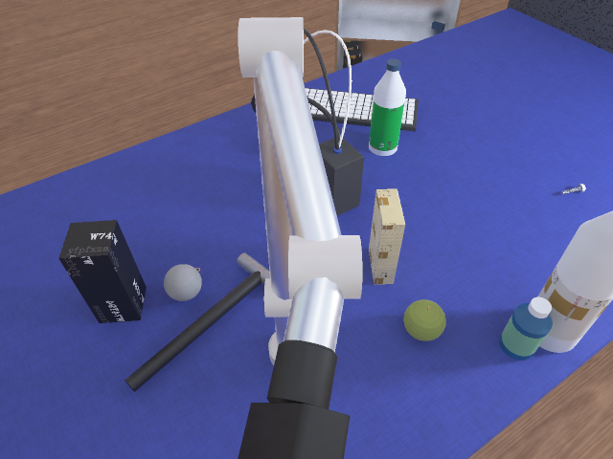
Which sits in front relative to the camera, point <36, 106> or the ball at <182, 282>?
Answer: It looks like the ball at <182, 282> is nearer.
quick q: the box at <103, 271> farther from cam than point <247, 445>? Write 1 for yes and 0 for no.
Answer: 1
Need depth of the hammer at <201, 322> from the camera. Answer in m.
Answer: About 0.834m from the camera.
